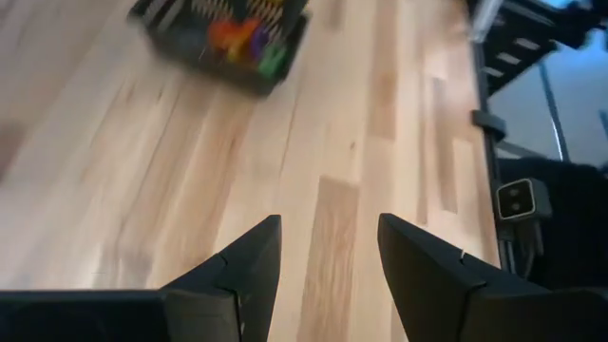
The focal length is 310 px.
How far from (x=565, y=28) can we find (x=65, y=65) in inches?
32.55

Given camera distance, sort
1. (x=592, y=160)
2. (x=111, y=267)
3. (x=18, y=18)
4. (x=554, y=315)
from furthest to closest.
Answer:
(x=592, y=160) > (x=18, y=18) > (x=111, y=267) > (x=554, y=315)

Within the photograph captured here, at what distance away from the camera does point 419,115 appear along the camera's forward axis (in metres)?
0.416

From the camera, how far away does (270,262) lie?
8.3 centimetres

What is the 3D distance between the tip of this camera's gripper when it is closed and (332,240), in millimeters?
203

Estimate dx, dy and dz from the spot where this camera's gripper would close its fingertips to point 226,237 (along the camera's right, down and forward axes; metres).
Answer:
(-0.082, 0.039, 0.168)

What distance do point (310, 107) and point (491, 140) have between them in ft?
0.900

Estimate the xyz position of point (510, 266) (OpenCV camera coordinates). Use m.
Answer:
(0.240, 0.108, 0.357)

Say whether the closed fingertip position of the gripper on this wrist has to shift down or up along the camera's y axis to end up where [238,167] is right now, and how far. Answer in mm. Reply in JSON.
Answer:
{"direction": "up", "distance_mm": 26}

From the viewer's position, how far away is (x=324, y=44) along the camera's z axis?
41.9cm

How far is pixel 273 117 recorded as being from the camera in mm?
346

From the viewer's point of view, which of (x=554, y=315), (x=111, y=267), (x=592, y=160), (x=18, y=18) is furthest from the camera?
(x=592, y=160)

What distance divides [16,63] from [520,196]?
541 mm

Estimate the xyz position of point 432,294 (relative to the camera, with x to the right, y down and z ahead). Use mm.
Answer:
(30, 28, 71)

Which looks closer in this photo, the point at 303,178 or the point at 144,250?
the point at 144,250

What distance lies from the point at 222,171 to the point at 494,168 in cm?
35.8

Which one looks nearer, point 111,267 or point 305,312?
point 111,267

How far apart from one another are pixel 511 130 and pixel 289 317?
2.061 metres

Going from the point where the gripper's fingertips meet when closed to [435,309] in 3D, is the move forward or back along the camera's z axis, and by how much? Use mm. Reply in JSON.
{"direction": "back", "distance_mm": 39}

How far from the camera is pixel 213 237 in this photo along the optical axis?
27.4 centimetres

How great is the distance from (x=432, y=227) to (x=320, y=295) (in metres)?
0.155

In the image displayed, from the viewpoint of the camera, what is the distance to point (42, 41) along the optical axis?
0.990 ft

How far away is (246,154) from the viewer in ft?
1.041

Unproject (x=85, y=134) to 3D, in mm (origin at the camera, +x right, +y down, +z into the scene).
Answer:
(-202, -36, 278)

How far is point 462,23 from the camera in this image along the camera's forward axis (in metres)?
0.544

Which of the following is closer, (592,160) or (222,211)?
(222,211)

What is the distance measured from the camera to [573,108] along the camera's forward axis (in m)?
2.136
